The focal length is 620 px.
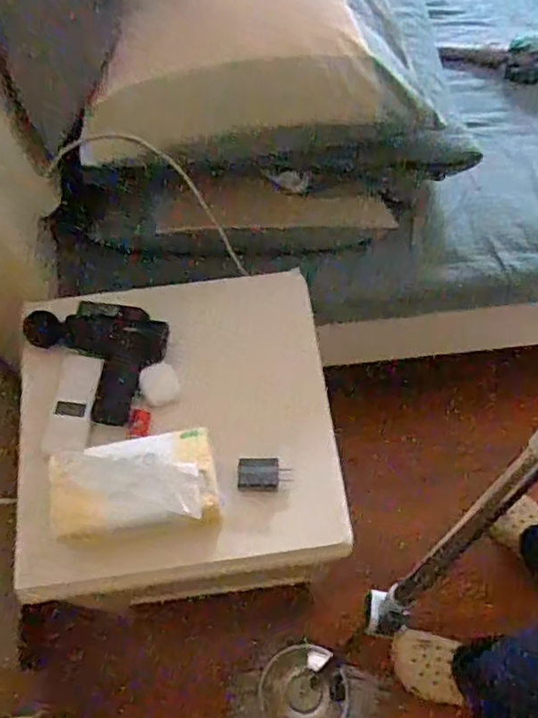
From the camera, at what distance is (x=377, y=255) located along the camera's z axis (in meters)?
0.96

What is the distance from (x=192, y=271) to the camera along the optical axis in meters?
0.86

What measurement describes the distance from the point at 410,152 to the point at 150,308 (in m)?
0.41

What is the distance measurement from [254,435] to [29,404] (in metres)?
0.28

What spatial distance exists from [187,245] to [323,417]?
288mm

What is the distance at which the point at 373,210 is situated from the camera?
92.9cm

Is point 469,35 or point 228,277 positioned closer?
point 228,277

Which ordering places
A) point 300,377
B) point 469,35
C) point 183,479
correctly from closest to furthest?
point 183,479 < point 300,377 < point 469,35

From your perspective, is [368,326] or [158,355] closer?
[158,355]

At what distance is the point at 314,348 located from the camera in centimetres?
84.9

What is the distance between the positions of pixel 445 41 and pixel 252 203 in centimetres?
54.2

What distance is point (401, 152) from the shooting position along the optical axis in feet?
2.78

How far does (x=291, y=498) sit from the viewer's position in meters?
0.72

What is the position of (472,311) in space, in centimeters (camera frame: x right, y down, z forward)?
(32.7, -7.6, 99.0)

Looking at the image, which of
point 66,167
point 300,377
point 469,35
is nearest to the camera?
point 66,167

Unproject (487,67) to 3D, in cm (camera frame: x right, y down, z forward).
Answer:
(38.6, -51.4, 111.4)

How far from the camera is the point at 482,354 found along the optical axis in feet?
3.33

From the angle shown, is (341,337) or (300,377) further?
(341,337)

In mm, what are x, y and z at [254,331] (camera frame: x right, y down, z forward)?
(-19, -36, 846)

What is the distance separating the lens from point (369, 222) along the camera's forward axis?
3.066 ft

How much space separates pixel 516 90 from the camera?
1103 millimetres

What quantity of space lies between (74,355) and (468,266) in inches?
23.78

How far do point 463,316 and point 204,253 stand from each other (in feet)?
1.43
